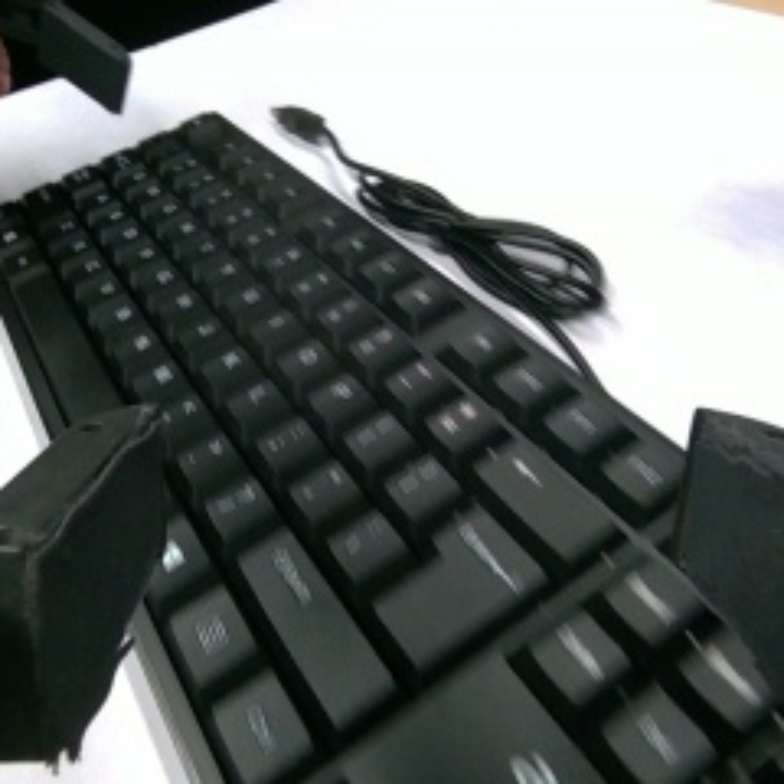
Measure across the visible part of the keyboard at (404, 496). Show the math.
Real span ≈ 12.4 cm
Edge pixels: (142, 614), (616, 402)
Span in the image = √((616 − 142)² + (614 − 402)²) = 519 px
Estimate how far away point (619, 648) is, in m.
0.135
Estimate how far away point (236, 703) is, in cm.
14.1
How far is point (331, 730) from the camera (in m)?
0.135
